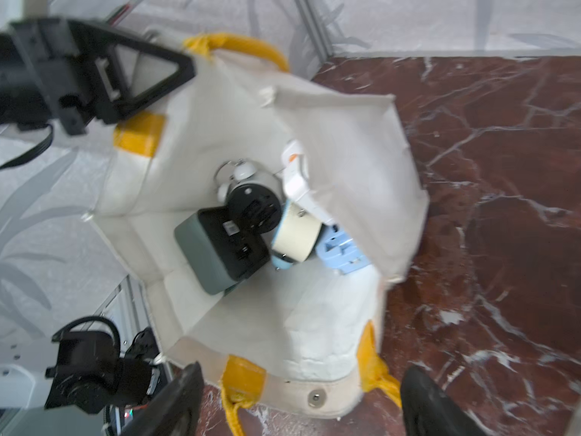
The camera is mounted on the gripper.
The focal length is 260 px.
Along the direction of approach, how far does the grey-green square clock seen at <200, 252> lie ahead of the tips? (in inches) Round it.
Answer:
7 inches
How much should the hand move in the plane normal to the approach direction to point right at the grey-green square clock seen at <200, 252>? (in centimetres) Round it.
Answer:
left by 12 centimetres, down by 6 centimetres
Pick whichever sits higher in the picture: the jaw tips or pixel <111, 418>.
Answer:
the jaw tips
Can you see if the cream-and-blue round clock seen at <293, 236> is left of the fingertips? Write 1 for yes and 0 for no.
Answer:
1
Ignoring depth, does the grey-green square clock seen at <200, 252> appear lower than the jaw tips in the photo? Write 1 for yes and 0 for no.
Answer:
0
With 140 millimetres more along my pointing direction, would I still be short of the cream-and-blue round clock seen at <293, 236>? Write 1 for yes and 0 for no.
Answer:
1
